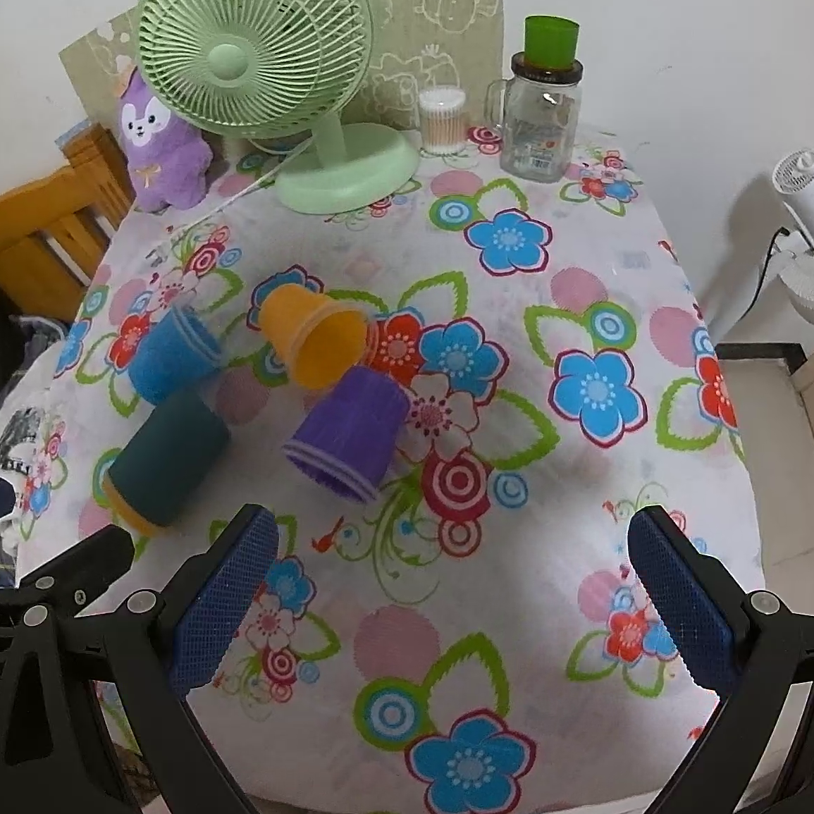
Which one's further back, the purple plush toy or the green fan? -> The purple plush toy
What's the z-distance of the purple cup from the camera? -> About 24.8 cm
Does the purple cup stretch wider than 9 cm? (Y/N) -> N
